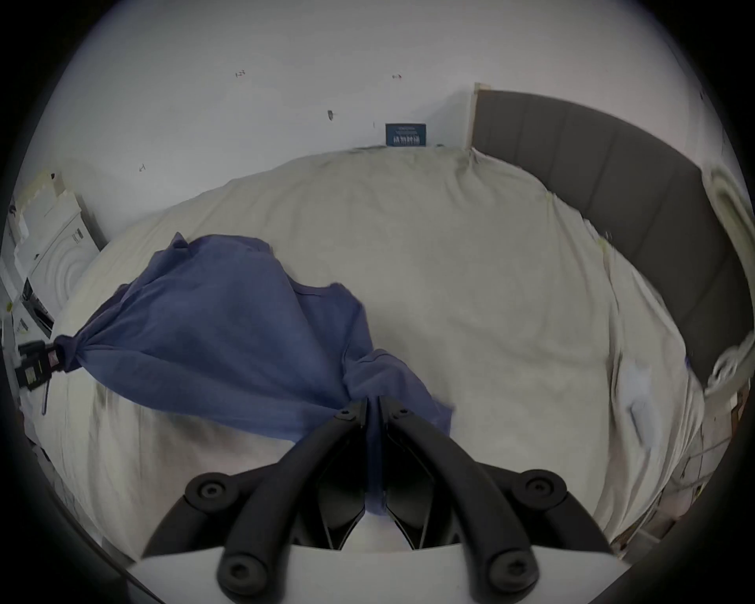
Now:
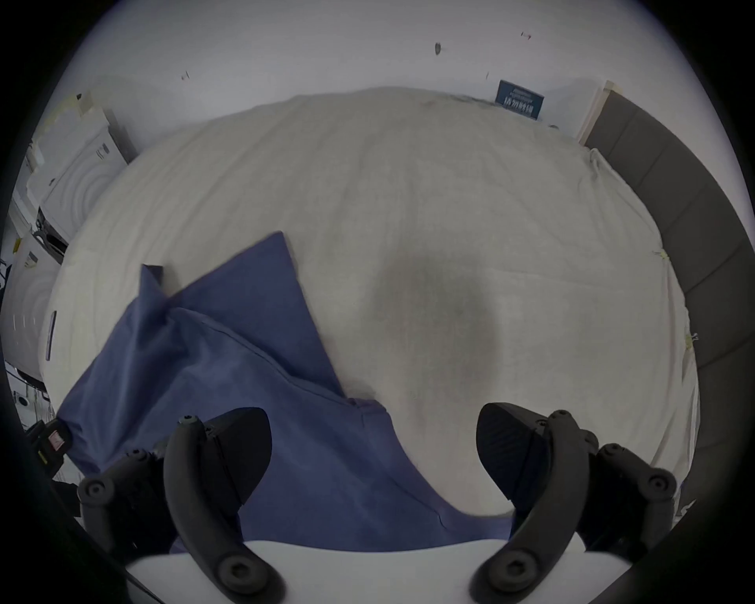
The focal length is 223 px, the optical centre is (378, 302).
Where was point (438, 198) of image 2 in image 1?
[313, 224]
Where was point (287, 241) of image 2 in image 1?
hidden
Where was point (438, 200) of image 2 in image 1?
[313, 225]
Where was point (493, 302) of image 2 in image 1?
[343, 265]
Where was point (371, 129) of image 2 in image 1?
[278, 195]
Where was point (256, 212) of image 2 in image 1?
hidden
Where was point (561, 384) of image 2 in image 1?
[410, 298]
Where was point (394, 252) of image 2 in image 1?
[282, 258]
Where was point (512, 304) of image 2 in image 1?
[357, 262]
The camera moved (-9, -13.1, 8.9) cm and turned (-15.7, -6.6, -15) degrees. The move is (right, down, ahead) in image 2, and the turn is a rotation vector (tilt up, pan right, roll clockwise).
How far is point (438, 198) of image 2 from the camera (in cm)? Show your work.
In image 1: (313, 224)
Lens distortion: too large to triangulate
Estimated depth: about 23.1 cm
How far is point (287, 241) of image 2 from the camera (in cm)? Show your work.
In image 1: hidden, so can't triangulate
Estimated depth: about 20.5 cm
